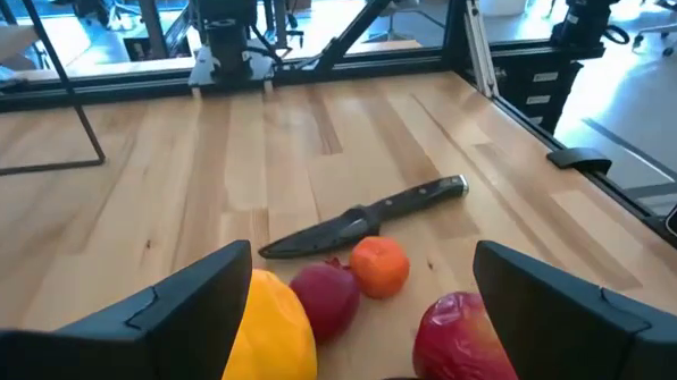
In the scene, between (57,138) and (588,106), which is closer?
(57,138)

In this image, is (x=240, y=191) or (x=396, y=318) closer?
(x=396, y=318)

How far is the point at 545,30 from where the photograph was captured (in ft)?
10.69

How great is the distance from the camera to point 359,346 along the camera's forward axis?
9.12 inches

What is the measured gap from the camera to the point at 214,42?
0.53m

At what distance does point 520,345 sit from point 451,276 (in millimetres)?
196

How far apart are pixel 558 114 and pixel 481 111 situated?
29.1 cm

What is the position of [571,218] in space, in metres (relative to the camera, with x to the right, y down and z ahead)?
(0.205, 0.025, 0.322)

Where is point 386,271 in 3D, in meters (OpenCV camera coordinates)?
(0.032, 0.055, 0.248)

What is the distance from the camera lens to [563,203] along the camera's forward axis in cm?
33.9

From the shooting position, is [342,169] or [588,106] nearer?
[342,169]

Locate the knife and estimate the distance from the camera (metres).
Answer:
(362,219), 0.306 metres

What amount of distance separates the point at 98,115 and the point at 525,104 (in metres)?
0.69

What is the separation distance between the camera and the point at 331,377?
0.22m

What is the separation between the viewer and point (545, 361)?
77 mm

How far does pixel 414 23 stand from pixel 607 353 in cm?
340.9

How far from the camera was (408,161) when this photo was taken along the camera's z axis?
40.1cm

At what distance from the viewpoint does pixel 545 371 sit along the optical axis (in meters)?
0.08
